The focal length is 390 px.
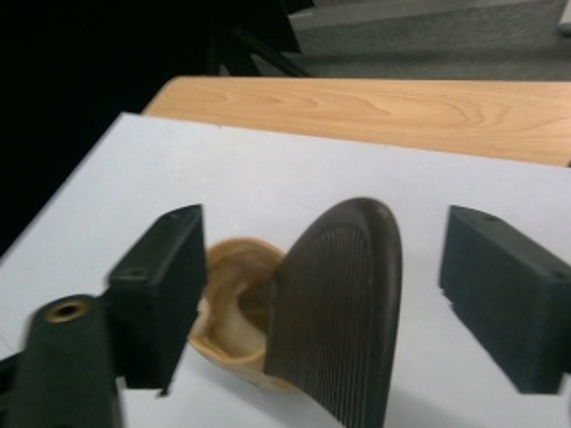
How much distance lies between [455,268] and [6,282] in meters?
0.501

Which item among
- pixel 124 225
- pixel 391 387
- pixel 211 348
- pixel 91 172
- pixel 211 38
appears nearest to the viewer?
pixel 211 348

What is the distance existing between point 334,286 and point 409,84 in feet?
1.104

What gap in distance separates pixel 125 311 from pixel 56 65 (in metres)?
1.212

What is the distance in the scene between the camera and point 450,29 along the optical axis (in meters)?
1.372

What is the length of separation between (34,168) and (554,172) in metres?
1.185

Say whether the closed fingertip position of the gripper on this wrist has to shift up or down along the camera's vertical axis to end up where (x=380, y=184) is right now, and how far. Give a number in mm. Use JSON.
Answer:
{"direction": "up", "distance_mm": 29}

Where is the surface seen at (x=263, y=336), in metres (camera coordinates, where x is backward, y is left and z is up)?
(-0.262, 0.015, -0.083)

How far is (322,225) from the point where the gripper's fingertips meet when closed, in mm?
4

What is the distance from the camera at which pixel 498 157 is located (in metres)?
0.294

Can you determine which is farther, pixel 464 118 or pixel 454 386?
pixel 464 118

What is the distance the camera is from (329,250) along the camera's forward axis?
0.102m

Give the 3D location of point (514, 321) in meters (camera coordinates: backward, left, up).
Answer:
(-0.073, -0.044, -0.021)

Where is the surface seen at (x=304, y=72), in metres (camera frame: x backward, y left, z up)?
(-1.486, -0.072, 0.545)

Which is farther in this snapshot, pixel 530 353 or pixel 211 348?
pixel 211 348

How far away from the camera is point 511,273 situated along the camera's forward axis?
74 mm

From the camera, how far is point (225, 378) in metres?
0.266

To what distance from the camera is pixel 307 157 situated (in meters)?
0.349

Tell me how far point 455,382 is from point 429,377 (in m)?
0.014

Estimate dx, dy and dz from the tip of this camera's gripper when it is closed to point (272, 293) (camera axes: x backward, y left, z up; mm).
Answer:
(-54, 15, -28)

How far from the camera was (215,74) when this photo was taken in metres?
1.464

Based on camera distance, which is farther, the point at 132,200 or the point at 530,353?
the point at 132,200

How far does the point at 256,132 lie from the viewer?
400 millimetres

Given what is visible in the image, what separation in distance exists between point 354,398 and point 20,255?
50.5 cm

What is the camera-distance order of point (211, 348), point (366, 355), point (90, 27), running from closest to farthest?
point (366, 355) → point (211, 348) → point (90, 27)

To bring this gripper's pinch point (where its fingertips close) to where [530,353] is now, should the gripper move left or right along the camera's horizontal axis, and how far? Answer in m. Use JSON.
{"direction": "right", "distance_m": 0.034}

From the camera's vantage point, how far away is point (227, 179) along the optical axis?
1.245ft
